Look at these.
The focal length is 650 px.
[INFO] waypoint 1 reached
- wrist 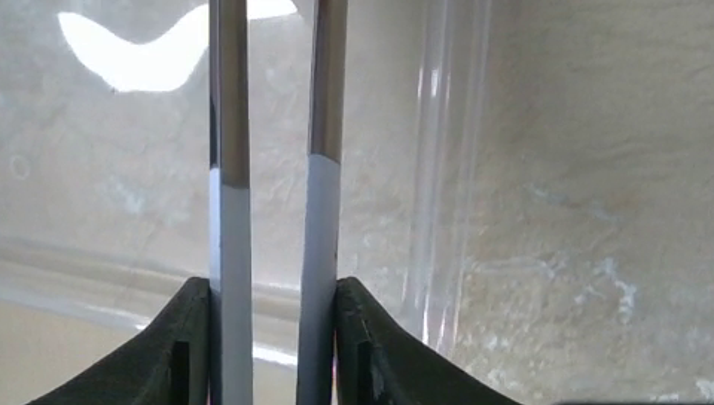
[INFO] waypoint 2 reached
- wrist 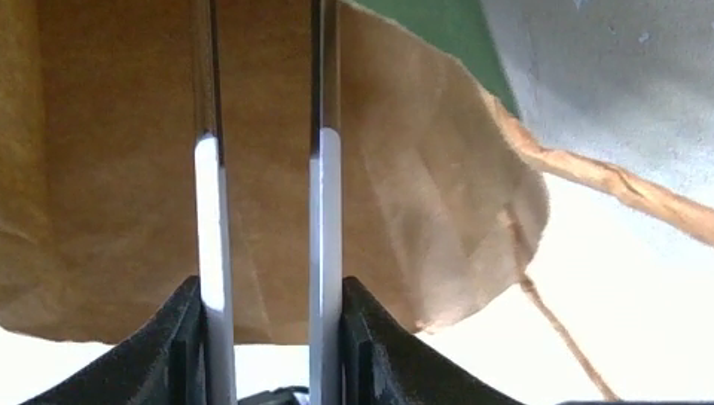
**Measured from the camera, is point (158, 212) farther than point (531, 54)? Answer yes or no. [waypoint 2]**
No

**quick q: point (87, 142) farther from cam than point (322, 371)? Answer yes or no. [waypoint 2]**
Yes

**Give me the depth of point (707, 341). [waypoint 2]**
20.4 centimeters, roughly.

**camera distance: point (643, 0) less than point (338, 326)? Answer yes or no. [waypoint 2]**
No

